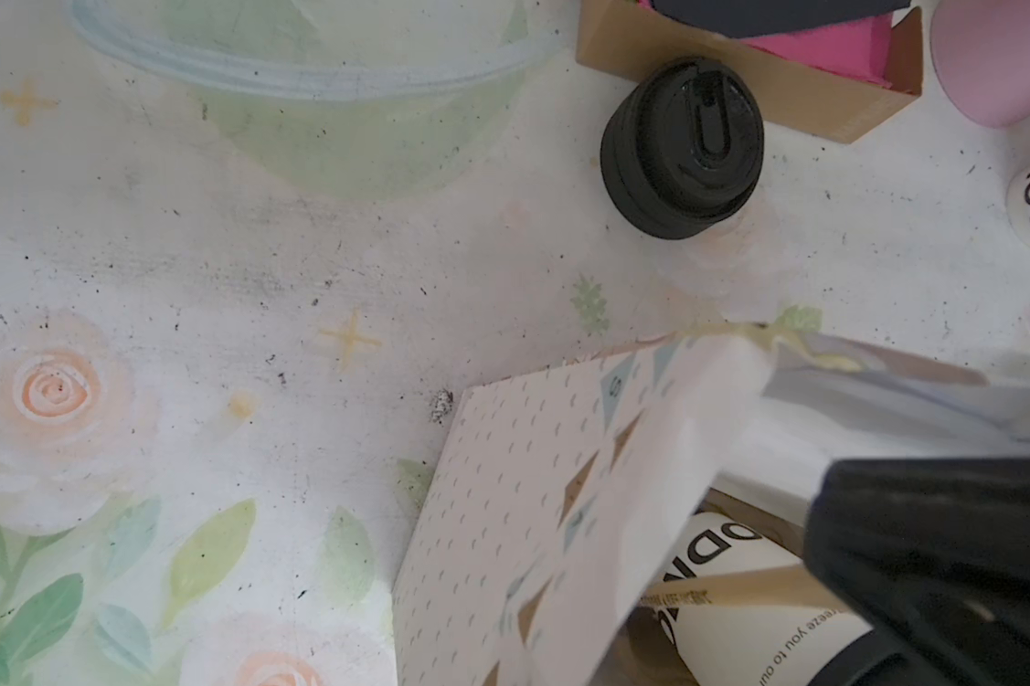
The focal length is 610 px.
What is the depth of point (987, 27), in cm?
43.2
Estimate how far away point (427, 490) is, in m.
0.331
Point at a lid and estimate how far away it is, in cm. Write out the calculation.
Pixel: (679, 157)
Edge pixels: (640, 84), (728, 216)
Size in the image = √((728 - 640)² + (216 - 84)²) = 159 px
Physical size ≈ 8.5 cm
Distance = focal length × physical size / size in the image = 610 × 8.5 / 159 = 32.6 cm
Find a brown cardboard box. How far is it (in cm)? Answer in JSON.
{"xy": [631, 39], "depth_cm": 35.9}
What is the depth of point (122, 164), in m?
0.308
